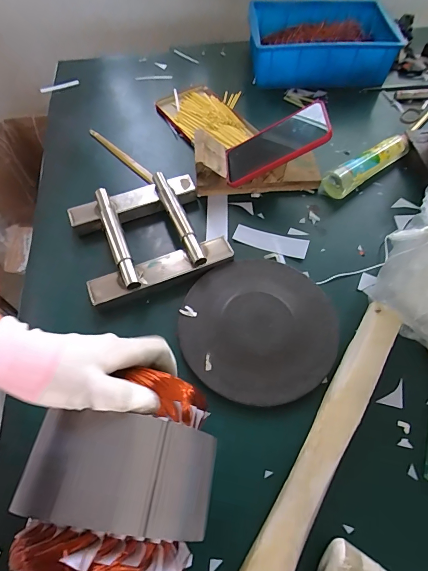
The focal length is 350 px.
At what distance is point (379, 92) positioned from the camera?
726mm

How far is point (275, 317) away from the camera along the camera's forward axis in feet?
1.475

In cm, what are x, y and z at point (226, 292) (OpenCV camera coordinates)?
(1.6, 0.9, 46.8)

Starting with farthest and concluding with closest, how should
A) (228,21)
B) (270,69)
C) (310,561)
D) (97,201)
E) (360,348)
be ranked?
(228,21), (270,69), (97,201), (360,348), (310,561)

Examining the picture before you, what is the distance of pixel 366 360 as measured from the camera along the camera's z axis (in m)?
0.396

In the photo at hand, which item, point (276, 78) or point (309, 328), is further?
point (276, 78)

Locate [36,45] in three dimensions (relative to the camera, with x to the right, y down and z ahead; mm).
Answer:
(-635, -857, 1250)

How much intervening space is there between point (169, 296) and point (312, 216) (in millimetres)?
260

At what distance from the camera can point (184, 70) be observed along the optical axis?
0.817m

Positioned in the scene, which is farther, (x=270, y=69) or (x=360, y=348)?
(x=270, y=69)

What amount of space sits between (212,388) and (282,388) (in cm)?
7.9

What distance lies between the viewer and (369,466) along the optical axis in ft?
1.214

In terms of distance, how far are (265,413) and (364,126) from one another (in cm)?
60.8

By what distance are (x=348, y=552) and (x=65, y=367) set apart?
28.3cm

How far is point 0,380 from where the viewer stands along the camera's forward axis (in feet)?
0.803

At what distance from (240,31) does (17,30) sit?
2.906 ft

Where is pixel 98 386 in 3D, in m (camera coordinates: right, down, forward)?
(-0.083, 0.073, 0.252)

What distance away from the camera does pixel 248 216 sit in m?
0.555

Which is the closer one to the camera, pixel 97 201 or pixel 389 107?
pixel 97 201

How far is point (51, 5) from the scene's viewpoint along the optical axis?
1151mm

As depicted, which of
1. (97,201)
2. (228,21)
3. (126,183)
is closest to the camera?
(97,201)

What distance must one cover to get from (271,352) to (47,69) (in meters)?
1.438

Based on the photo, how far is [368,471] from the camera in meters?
0.367
